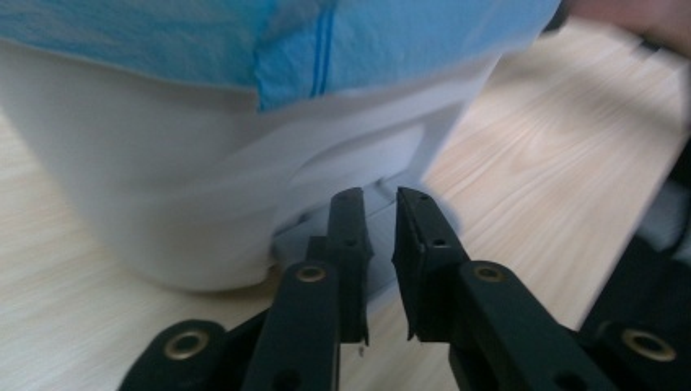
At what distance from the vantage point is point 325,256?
0.257 feet

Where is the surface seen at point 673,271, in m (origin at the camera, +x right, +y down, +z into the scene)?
(0.181, 0.042, 0.194)

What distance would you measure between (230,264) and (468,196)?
138mm

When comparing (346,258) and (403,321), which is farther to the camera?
(403,321)

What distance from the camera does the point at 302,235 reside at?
4.29 inches

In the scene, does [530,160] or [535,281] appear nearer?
[535,281]

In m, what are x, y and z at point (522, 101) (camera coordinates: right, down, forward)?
(0.144, -0.077, 0.288)

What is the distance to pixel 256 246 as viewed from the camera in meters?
0.108

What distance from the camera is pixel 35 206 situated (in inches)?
5.75

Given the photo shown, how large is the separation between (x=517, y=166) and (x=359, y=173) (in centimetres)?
15.4

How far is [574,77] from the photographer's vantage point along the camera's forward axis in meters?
0.342

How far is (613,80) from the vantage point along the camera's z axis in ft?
1.170

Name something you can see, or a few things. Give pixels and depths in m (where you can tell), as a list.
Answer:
- blue liner (163, 41)
- grey foot pedal (383, 269): 0.118 m

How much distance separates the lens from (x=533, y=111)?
11.06 inches

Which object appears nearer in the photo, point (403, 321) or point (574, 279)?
point (403, 321)

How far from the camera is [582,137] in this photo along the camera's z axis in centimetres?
27.1

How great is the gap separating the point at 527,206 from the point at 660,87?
0.307m
